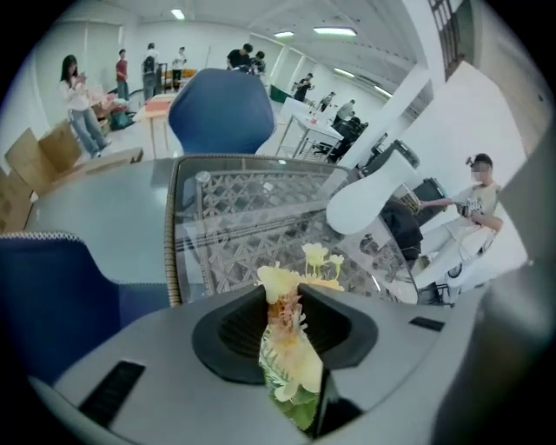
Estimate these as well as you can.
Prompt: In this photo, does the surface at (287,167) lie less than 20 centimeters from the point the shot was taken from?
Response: No

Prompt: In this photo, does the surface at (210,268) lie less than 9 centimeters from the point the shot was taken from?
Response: No

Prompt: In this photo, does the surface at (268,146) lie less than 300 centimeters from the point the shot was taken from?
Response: Yes

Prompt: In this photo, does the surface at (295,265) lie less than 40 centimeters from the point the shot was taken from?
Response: Yes

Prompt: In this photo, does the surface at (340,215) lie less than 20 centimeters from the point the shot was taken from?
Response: No

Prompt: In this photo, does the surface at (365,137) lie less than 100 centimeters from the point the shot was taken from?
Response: No

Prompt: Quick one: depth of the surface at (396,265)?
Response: About 34.6 centimeters

